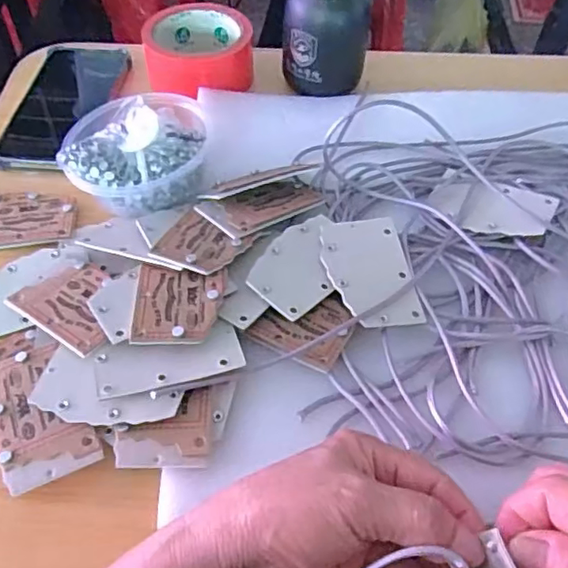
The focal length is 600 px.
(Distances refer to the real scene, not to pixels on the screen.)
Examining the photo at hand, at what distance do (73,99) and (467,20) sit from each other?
0.642 m

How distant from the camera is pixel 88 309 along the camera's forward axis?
0.371 metres

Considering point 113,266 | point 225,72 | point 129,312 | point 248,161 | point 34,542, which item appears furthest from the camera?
point 225,72

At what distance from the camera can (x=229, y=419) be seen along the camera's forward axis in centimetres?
34.3

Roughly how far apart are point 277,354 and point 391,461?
112 mm

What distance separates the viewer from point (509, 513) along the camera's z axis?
0.251 m

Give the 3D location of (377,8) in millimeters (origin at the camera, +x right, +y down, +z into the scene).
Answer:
(225, -661, 1450)

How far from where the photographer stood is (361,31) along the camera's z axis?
513 mm

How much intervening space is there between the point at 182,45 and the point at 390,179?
269mm

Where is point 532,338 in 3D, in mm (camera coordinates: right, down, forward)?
(157, 34, 379)

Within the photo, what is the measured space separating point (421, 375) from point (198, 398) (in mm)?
133

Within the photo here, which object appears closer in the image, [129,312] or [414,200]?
[129,312]

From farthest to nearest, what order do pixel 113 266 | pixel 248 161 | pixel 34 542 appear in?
pixel 248 161, pixel 113 266, pixel 34 542

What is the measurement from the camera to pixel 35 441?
13.13 inches

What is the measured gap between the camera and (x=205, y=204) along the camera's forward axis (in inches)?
16.95

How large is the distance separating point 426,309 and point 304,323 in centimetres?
7.9

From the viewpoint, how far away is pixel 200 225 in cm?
41.3

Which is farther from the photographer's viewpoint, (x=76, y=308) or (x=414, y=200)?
(x=414, y=200)

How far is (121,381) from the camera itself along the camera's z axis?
0.339 metres

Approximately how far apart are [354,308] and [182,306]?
10.7cm

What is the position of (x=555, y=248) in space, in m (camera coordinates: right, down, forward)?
(0.190, -0.025, 0.421)

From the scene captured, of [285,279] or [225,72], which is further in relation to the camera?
[225,72]

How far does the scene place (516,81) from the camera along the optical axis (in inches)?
23.56
